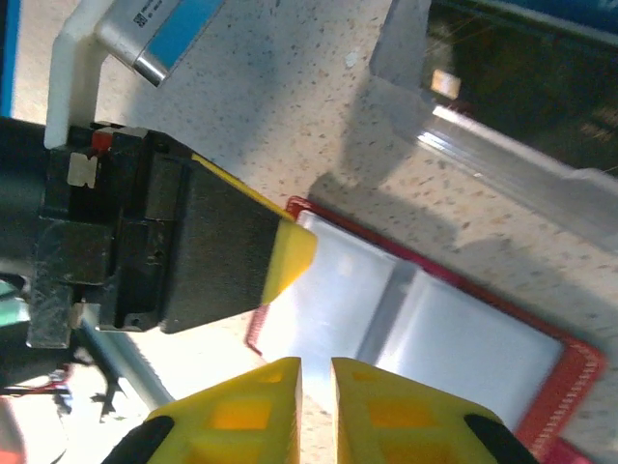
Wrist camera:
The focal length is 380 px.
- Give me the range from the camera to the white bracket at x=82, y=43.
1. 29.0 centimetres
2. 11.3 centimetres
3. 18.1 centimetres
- 2
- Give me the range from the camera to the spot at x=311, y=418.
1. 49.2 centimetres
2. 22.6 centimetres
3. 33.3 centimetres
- 2
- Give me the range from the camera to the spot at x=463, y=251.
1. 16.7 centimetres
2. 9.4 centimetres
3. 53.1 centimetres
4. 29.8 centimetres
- 1
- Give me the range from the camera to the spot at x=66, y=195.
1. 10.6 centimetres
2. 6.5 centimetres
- 1
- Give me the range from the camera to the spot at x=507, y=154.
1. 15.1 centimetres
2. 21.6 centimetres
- 1
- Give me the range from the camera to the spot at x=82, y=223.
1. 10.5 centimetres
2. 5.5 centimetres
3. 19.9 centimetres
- 1
